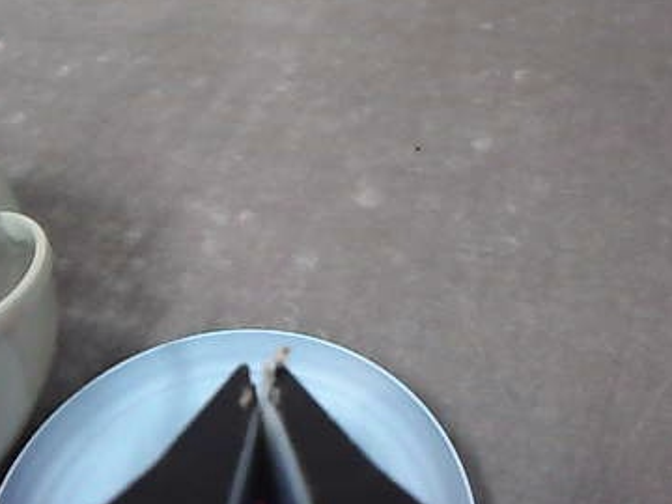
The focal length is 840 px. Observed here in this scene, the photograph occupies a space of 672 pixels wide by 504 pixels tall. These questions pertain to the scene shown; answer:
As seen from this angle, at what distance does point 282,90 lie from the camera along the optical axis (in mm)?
608

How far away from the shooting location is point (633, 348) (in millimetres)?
426

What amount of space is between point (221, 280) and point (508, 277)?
0.517ft

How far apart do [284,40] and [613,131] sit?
0.846ft

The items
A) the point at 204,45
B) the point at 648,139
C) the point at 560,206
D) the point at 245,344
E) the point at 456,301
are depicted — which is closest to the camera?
the point at 245,344

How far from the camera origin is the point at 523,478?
37.9 centimetres

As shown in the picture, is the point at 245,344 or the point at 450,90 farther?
the point at 450,90

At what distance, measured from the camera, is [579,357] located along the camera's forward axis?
1.391ft

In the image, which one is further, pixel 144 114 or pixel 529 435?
pixel 144 114

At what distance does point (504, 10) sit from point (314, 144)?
0.216 m

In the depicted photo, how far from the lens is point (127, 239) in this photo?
0.501 m

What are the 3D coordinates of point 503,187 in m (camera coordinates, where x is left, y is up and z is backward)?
(-0.100, 0.039, -0.517)

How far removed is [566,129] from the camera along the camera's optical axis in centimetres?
55.2

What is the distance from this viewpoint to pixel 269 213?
512mm

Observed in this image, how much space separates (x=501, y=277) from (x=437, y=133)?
134 mm

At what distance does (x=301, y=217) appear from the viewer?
50.8 cm

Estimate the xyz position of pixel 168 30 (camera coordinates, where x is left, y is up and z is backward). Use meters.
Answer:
(0.138, 0.183, -0.681)

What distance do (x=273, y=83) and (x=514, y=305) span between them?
26.4 centimetres

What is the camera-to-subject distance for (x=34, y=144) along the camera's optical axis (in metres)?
0.578

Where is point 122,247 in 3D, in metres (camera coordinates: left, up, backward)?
(0.128, 0.003, -0.496)

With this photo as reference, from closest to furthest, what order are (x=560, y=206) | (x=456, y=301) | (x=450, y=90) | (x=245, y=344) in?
(x=245, y=344)
(x=456, y=301)
(x=560, y=206)
(x=450, y=90)

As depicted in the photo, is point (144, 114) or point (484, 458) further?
point (144, 114)

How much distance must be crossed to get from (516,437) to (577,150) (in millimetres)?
217
